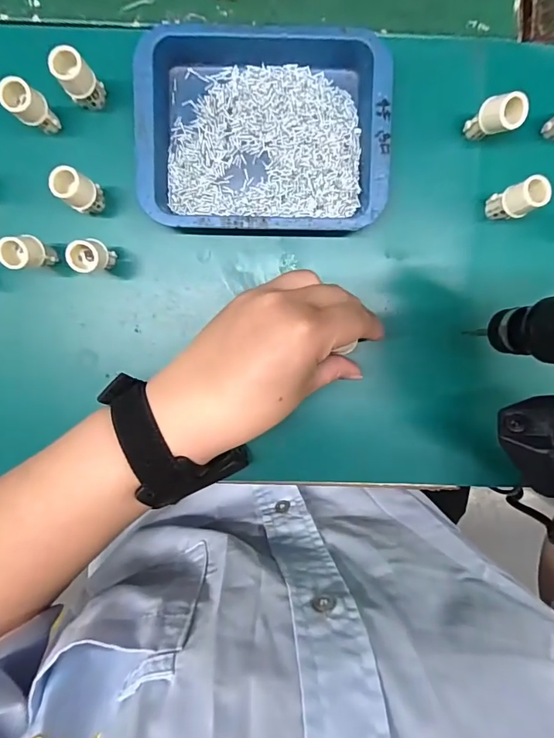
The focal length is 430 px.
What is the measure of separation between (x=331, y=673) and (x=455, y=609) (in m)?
0.083

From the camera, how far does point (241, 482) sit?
364 millimetres

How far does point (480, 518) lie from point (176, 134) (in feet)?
1.655

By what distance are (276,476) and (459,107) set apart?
31.1 centimetres

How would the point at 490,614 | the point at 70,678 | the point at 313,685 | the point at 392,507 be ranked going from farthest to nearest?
the point at 392,507 > the point at 490,614 > the point at 70,678 > the point at 313,685

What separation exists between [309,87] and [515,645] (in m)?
0.337

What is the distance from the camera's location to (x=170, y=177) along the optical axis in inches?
11.31

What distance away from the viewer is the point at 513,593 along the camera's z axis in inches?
9.87

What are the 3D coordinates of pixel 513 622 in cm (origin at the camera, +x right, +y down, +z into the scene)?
(12.1, 13.0, 22.3)

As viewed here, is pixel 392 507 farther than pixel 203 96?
Yes

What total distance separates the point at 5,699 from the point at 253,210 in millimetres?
285

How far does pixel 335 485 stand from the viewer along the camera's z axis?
0.365 metres

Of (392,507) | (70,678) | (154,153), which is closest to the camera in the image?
(70,678)

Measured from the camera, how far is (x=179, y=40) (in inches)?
10.44

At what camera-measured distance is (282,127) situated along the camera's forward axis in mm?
285

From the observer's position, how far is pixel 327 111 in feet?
0.931

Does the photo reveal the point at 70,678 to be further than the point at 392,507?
No

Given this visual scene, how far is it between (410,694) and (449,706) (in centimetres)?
1.5

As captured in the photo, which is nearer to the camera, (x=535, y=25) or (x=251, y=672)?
(x=251, y=672)

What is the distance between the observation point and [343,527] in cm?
30.0

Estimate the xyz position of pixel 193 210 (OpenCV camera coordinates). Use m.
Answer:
(-0.055, -0.105, 0.288)

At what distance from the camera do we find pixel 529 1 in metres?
0.289

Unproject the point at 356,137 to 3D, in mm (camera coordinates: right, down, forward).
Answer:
(52, -153, 287)
